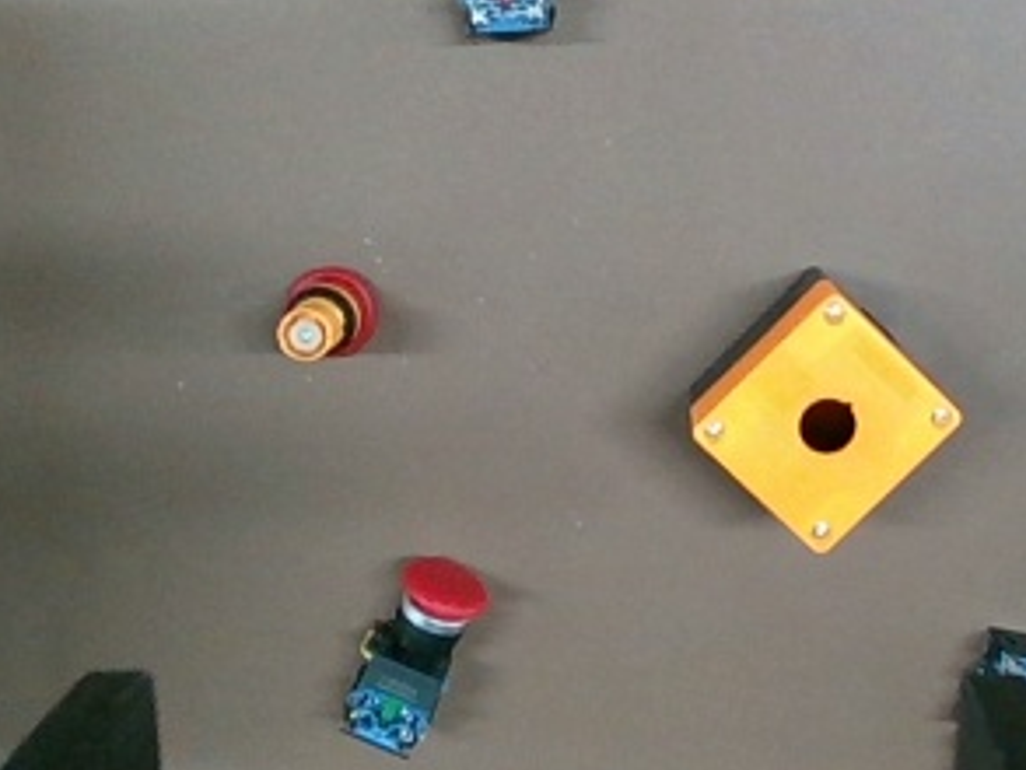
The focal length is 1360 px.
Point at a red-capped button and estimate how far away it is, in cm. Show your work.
Location: (446, 589)
Edges: (404, 569), (485, 610)
Size in pixels = √((485 - 404)² + (610 - 569)²) = 91 px
Real size ≈ 3.8 cm
Distance from the camera = focal length · real size / size in pixels = 1360 · 3.8 / 91 = 56.8 cm
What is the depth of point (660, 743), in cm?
60.2
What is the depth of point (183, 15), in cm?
54.6
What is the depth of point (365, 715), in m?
0.565
